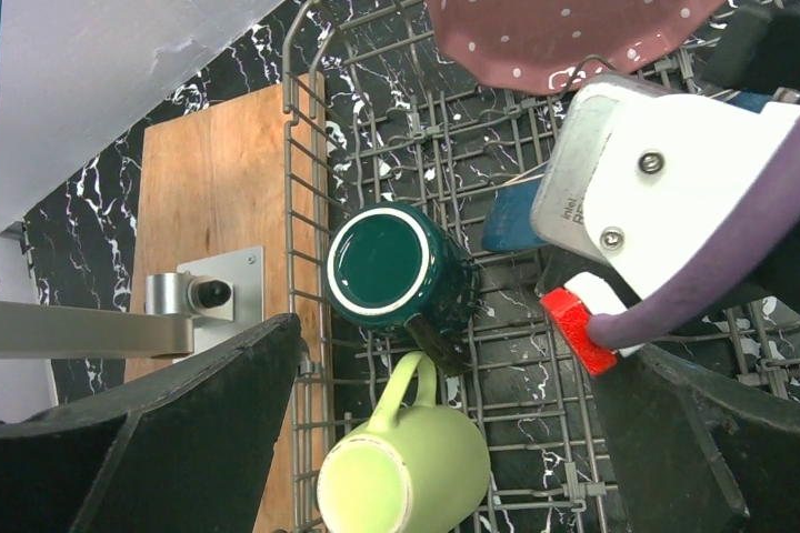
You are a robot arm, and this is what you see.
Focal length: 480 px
> Treating the picture as a map oriented with south at the top, which is further south: the pale yellow-green mug seen at (402,483) or the dark green mug seen at (402,274)?
The dark green mug
> Scanning this photo from bottom to top, which do you reach first, the pale yellow-green mug seen at (402,483) or the dark green mug seen at (402,274)?
The pale yellow-green mug
